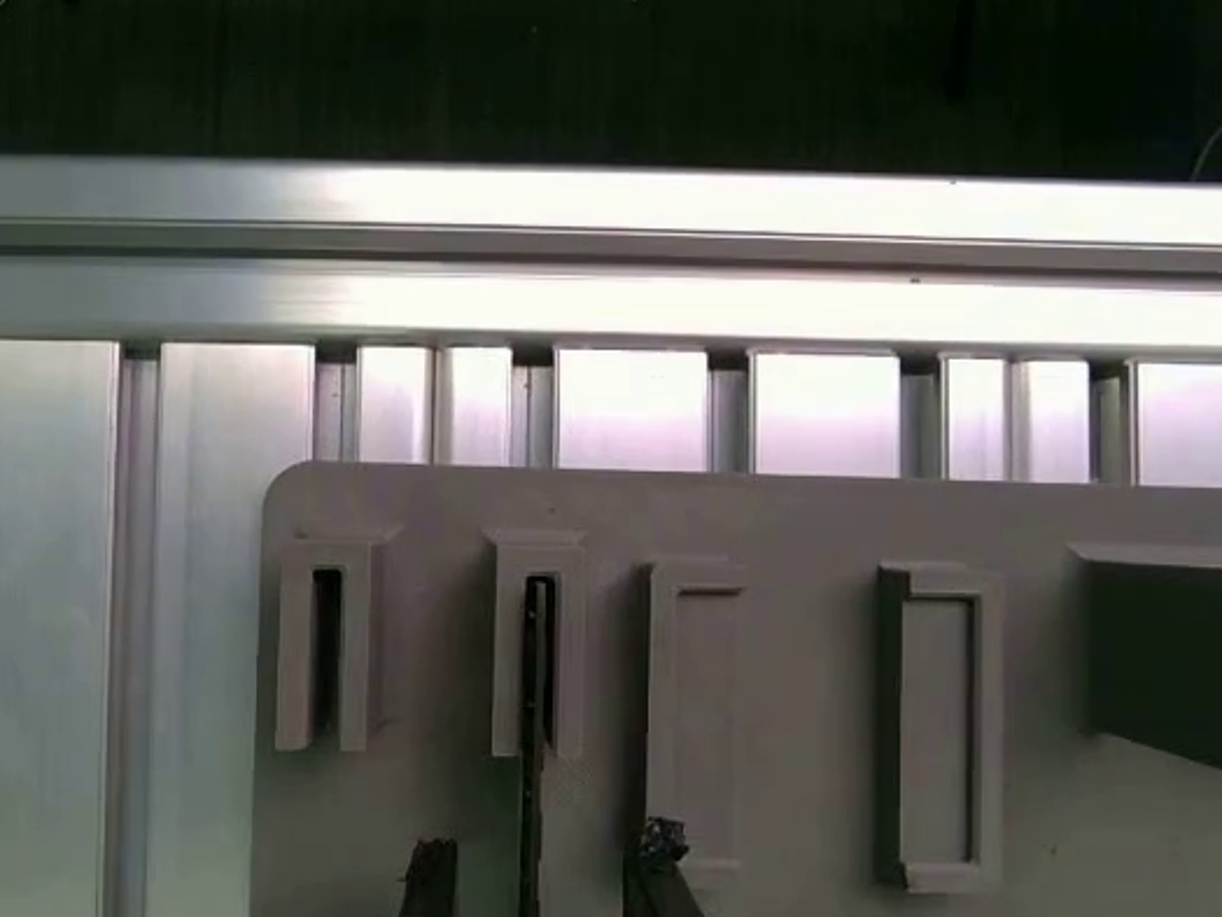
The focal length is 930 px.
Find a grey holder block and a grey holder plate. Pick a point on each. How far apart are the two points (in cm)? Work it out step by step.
Grey holder block: pixel (938, 698), depth ≈ 16.9 cm
Grey holder plate: pixel (871, 682), depth ≈ 17.8 cm
Difference in the image plane ≈ 0.9 cm
Depth difference = 17.8 - 16.9 = 0.9 cm
Straight-line distance = √(difference in the image plane² + depth difference²) = √(0.9² + 0.9²) = 1.3 cm
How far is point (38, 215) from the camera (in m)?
0.184
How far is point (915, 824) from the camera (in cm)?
16.8
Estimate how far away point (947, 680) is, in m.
0.169
